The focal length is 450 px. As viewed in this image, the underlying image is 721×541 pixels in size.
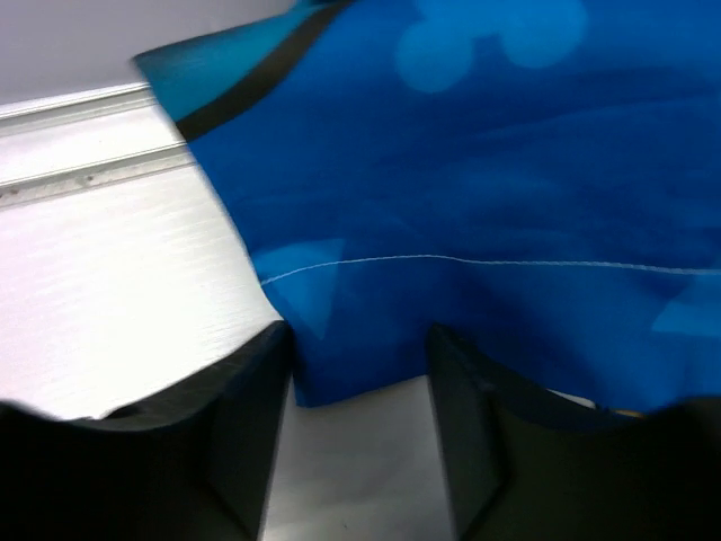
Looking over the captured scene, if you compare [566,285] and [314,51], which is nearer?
[314,51]

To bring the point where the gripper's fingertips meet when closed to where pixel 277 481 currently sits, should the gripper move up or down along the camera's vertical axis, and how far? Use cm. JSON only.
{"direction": "down", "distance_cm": 4.8}

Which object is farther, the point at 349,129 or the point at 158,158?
the point at 158,158

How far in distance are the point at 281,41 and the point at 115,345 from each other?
0.113 meters

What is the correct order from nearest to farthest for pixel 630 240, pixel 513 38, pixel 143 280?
pixel 513 38, pixel 630 240, pixel 143 280

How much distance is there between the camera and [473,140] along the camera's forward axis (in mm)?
104

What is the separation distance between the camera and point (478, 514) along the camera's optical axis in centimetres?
8.0

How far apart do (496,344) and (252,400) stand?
0.074 meters

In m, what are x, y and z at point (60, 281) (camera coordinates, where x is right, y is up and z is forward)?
(-0.102, -0.004, 0.151)

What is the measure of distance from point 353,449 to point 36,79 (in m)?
0.160

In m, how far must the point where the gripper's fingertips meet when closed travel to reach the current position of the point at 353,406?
0.025

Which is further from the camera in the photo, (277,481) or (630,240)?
(277,481)

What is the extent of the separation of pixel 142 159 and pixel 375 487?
14.2cm

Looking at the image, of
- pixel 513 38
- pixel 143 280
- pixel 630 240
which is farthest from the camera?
pixel 143 280

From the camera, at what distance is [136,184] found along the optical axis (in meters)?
0.160

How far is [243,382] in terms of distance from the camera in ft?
0.300

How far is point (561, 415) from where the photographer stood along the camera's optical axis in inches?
2.73

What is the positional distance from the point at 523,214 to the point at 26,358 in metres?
0.161

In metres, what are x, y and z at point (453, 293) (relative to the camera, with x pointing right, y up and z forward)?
(0.028, -0.007, 0.129)

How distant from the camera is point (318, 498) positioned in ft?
0.468

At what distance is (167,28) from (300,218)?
77mm

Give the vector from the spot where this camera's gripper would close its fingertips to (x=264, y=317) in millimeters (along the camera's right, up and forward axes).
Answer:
(-32, 4, 4)

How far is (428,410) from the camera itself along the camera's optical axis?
15.0 centimetres

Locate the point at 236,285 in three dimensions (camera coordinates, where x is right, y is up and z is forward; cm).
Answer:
(-4.2, -0.6, 15.5)

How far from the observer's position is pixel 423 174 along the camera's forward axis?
0.364ft

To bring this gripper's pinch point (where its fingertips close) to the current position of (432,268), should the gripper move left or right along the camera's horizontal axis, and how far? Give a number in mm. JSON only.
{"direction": "right", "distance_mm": 22}

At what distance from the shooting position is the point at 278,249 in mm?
131
